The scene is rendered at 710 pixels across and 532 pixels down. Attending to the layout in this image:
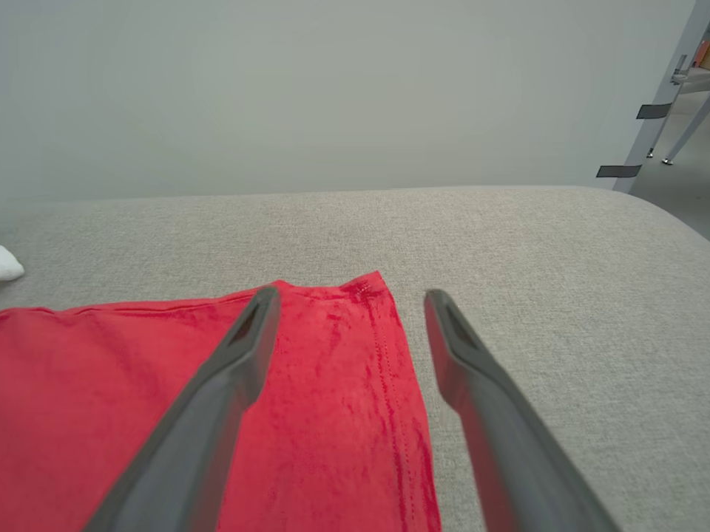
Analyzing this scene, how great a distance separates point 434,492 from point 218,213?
0.29 meters

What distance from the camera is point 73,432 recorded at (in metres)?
0.17

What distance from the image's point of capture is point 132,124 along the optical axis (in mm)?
536

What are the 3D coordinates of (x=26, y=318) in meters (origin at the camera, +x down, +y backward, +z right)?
(0.034, -0.219, -0.212)

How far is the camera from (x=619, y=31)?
45.5 centimetres

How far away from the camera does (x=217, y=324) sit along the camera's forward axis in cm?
21.4

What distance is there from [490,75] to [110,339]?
20.76 inches

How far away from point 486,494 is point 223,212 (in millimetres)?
329

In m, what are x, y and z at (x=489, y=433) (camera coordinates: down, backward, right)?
(0.031, -0.068, 0.025)

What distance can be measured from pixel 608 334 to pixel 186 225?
32.7 cm

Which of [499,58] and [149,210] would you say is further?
[499,58]

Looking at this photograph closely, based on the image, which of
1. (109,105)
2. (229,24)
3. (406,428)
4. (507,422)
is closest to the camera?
(507,422)

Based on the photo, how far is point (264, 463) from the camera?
0.519 ft

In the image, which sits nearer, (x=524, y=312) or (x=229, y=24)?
(x=524, y=312)

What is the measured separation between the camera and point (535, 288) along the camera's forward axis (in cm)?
25.1

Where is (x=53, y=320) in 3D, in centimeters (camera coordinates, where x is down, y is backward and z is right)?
(3.5, -21.7, -19.1)

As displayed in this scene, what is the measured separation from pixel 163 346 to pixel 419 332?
5.89 inches

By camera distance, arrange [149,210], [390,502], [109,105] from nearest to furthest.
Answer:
[390,502] → [149,210] → [109,105]

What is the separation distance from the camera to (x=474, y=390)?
0.248 ft

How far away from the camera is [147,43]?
46.4 centimetres

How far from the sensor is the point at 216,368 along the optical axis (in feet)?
0.25

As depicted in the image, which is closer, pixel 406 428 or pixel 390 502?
pixel 390 502

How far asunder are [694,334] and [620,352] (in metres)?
0.06
